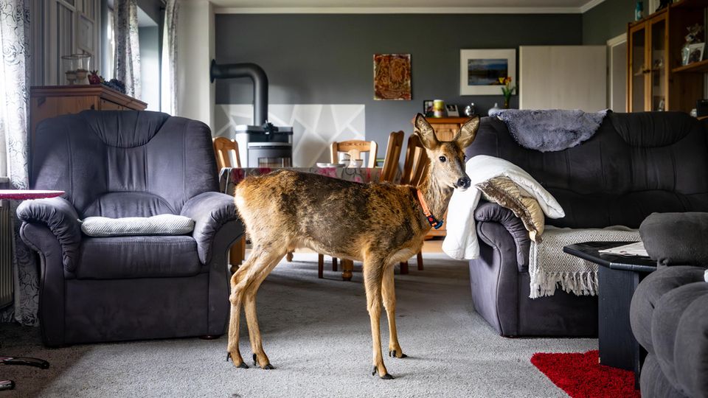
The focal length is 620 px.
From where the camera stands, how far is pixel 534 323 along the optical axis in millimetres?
2867

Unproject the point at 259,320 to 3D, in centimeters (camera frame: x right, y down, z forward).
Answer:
(-49, 63, 320)

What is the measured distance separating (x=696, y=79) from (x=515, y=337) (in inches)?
156

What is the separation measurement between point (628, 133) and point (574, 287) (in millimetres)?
1285

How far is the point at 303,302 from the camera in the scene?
12.1ft

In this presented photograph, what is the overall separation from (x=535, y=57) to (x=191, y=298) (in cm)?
641

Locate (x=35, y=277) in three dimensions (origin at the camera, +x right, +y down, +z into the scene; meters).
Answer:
(-1.64, 0.40, 3.19)

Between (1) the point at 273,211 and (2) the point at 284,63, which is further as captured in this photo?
(2) the point at 284,63

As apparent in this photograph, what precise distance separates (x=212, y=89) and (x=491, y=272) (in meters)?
6.07

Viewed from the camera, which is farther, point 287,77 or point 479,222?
point 287,77

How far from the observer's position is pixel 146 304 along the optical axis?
2.78m

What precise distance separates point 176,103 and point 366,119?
2477mm

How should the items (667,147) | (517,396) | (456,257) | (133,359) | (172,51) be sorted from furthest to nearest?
(172,51) > (667,147) > (456,257) > (133,359) > (517,396)

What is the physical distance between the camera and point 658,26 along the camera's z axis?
5.82 meters

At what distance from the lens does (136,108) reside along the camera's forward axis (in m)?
4.62

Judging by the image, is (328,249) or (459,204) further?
(459,204)

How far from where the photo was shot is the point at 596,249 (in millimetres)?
2342

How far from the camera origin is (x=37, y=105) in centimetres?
363

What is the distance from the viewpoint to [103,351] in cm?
266

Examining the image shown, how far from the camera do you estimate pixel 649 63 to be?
5.91 meters

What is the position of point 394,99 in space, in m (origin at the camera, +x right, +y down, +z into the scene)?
(0.54, -1.34, 8.32)

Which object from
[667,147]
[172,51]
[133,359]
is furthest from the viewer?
[172,51]

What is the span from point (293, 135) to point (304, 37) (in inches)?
52.2
